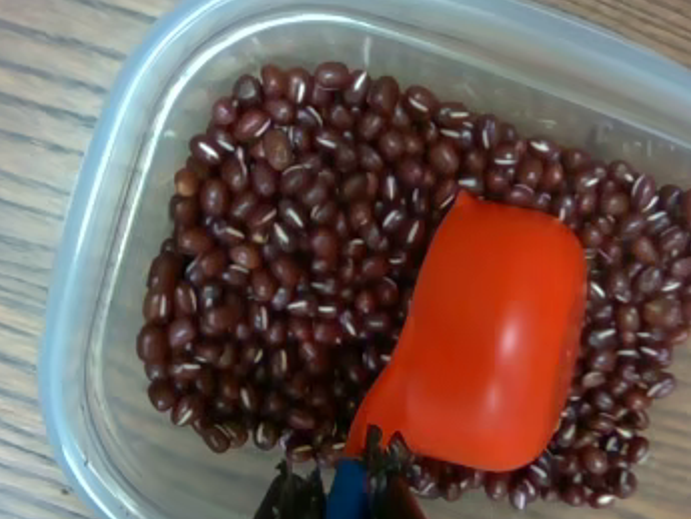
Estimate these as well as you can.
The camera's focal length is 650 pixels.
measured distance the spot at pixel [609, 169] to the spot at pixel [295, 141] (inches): 3
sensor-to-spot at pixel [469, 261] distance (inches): 5
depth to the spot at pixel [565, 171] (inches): 6
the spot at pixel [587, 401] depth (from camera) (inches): 7
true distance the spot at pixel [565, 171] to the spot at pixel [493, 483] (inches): 3
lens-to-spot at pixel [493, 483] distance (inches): 7
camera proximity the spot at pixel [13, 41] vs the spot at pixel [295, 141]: spot at pixel [295, 141]
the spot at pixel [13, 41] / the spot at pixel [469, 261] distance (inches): 5
